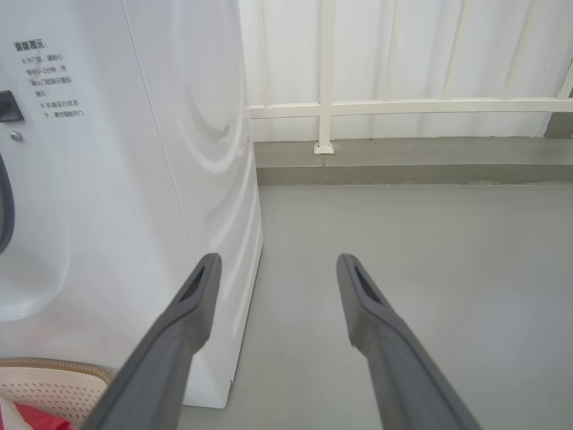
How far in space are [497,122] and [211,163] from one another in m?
1.153

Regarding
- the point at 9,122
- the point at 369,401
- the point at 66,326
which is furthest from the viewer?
the point at 369,401

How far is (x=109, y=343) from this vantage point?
0.308 metres

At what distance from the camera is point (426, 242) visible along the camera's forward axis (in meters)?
0.743

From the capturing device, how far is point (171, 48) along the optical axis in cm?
22.9

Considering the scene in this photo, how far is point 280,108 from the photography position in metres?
0.904

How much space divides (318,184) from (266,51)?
44.6cm

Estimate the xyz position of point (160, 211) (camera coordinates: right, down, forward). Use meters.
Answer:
(-0.100, -0.003, 0.222)

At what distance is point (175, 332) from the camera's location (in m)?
0.065

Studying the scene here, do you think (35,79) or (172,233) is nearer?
(35,79)

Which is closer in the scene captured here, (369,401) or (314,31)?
(369,401)

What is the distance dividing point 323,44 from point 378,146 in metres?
0.400

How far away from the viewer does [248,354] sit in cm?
49.7

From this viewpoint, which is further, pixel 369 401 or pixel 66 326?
pixel 369 401

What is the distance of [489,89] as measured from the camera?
968 millimetres

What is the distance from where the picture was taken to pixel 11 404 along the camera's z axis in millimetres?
355

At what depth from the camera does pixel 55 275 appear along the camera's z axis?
27.2 centimetres

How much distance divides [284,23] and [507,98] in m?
0.736

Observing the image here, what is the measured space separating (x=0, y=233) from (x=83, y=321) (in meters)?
0.117

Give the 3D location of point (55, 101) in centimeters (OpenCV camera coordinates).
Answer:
(-14.0, -6.9, 16.3)

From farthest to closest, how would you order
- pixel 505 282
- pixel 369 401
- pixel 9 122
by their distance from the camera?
pixel 505 282
pixel 369 401
pixel 9 122

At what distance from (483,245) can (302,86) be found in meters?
0.688

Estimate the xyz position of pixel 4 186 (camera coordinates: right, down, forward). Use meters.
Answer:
(-0.240, -0.025, 0.225)
